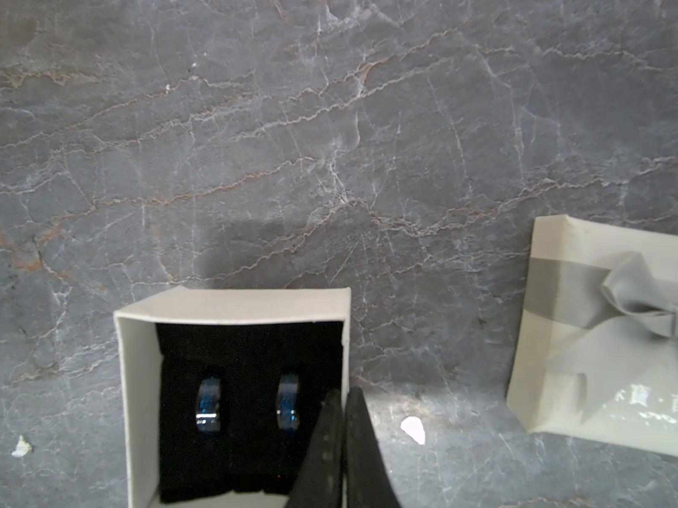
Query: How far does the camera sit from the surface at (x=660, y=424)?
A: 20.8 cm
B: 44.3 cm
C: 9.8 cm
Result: C
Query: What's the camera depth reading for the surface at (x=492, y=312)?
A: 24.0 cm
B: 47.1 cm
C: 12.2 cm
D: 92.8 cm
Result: C
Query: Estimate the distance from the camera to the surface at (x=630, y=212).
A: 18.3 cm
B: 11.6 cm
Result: B
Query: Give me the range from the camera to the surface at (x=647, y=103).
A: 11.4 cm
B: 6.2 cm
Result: A
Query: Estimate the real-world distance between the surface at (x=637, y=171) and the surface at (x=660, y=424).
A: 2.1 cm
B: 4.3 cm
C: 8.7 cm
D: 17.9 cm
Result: C
